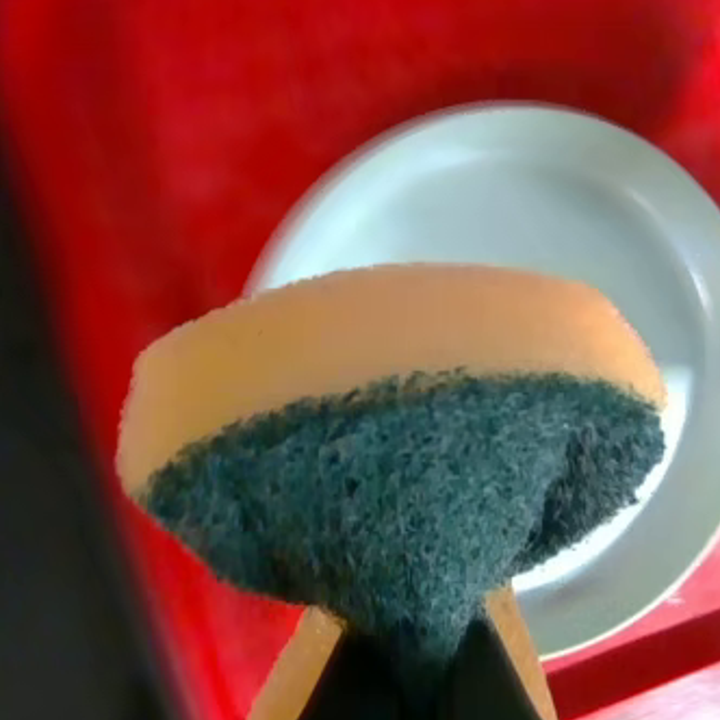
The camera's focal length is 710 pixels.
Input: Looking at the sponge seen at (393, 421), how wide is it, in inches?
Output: 1.8
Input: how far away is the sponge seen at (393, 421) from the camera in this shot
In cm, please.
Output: 6.5
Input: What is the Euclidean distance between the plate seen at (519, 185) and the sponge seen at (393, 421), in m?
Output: 0.190
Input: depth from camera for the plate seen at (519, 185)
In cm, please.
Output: 23.9
